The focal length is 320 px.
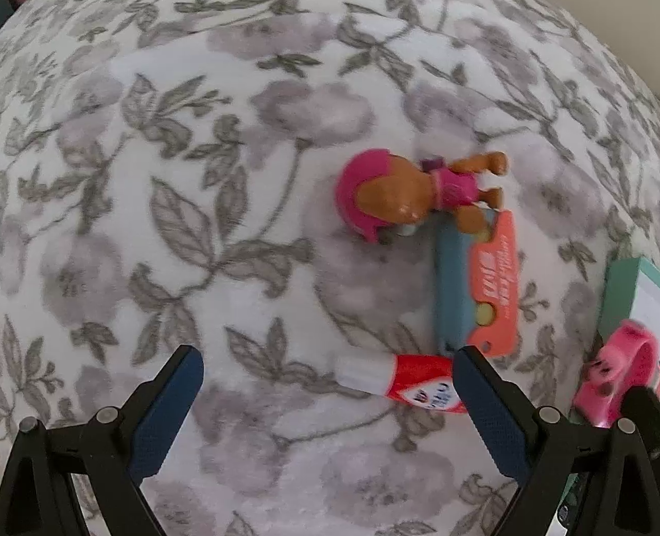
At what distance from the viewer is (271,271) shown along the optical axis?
0.149 meters

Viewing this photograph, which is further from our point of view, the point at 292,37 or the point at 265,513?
the point at 292,37

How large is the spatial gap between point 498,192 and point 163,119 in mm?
188

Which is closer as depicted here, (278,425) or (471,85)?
(278,425)

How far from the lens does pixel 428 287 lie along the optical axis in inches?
5.97

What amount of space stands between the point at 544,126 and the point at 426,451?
219 millimetres

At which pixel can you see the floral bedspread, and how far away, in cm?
(120, 163), 15.1 cm

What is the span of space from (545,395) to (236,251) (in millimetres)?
196

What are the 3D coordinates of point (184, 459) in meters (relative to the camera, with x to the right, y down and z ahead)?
(-0.077, 0.103, 0.134)

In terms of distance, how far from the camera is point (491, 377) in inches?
3.45

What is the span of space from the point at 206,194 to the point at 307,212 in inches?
2.12

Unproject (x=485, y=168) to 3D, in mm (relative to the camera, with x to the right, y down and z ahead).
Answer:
(69, -43, 123)

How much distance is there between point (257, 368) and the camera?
0.469 ft

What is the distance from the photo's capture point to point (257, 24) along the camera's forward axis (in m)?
0.151

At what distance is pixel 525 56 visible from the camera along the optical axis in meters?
0.173

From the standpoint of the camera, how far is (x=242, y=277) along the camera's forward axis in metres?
0.148

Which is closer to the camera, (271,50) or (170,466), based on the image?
(170,466)

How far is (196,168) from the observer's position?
0.153m
